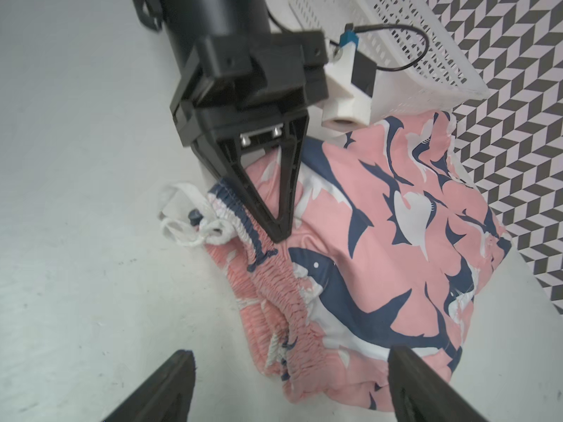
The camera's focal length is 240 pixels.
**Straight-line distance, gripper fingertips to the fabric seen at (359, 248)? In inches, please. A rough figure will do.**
roughly 4 inches

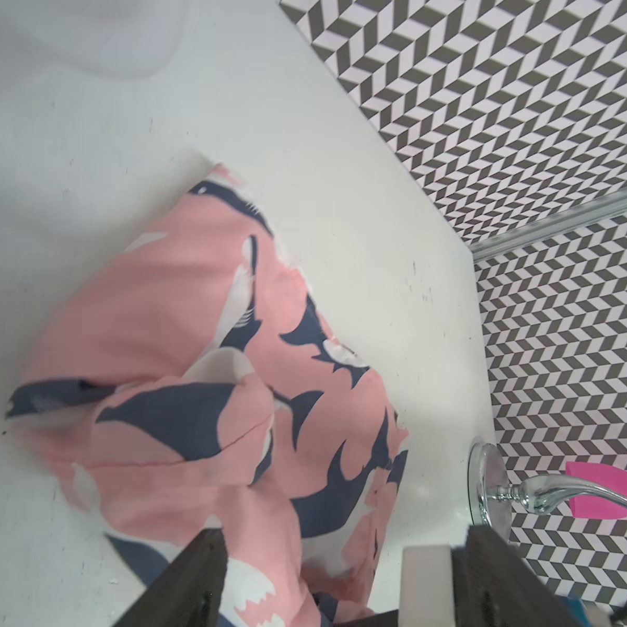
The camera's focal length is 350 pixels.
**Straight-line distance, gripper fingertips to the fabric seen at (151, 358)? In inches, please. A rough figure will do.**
roughly 4 inches

